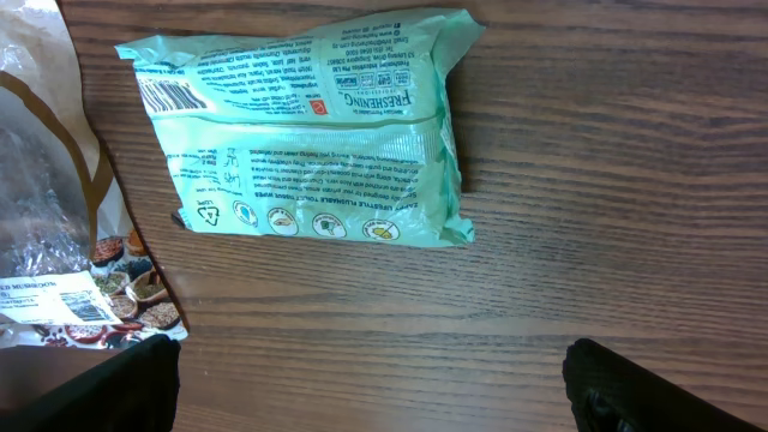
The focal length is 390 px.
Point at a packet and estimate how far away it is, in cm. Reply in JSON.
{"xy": [311, 132], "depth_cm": 12.5}
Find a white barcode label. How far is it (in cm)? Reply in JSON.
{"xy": [70, 305], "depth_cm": 19.0}
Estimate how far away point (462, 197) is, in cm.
15.1
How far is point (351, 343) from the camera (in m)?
0.20
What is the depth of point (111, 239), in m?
0.18
